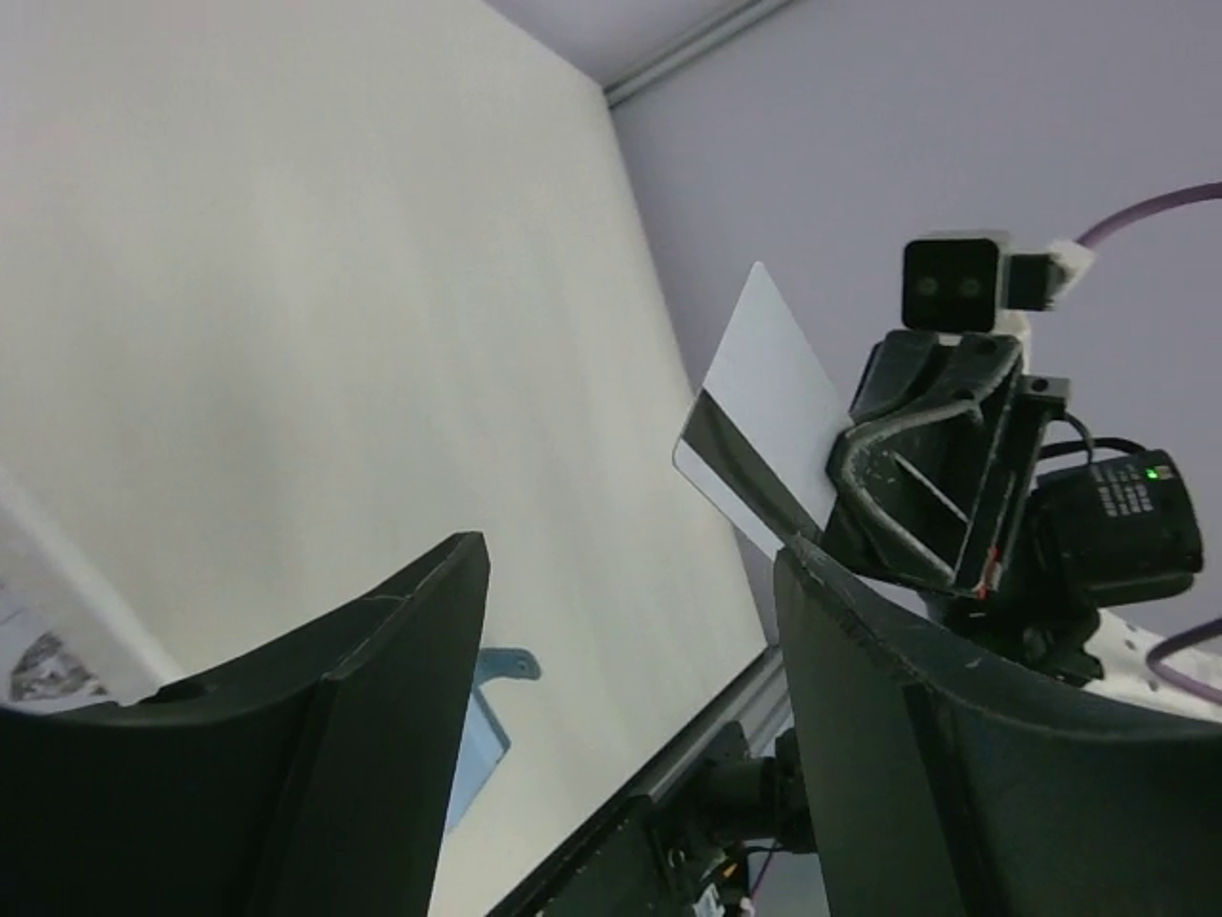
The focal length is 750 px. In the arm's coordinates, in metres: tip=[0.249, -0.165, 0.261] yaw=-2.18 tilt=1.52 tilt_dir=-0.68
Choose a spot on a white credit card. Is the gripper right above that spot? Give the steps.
White credit card: at (770, 415)
Where the gripper would land: (58, 736)
Offset right in the picture ≈ 0.034 m
Offset up in the picture ≈ 0.048 m
Picture right, in the arm's axes = (cos(yaw), sin(yaw)) = (cos(-2.18), sin(-2.18)) = (-0.572, -0.820)
Picture up, in the arm's axes = (-sin(yaw), cos(yaw)) = (0.820, -0.572)
Move = offset right × picture right + offset up × picture up = 0.034 × (-0.572, -0.820) + 0.048 × (0.820, -0.572) = (0.020, -0.055) m
Target = tip + move = (0.249, -0.165) + (0.020, -0.055) = (0.269, -0.220) m
Distance to move = √(0.020² + (-0.055)²) = 0.059 m
Lined up (within 0.02 m)? 0.059 ≥ 0.02, so no
